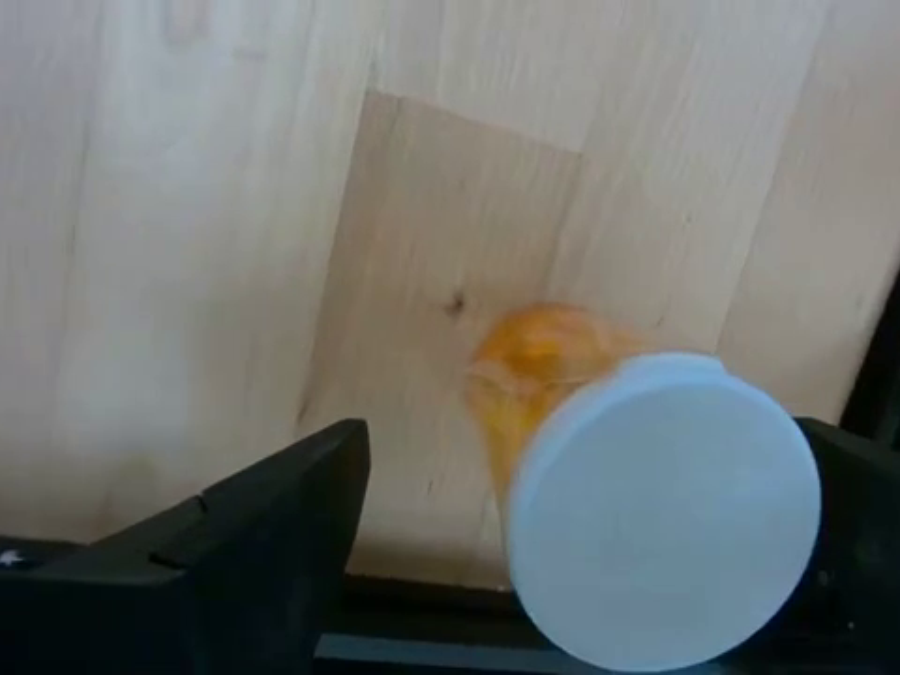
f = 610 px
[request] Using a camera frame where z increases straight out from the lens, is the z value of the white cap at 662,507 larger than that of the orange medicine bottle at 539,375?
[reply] no
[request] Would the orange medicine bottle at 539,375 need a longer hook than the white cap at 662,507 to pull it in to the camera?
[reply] yes
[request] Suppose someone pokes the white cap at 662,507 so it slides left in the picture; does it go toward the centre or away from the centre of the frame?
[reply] toward the centre
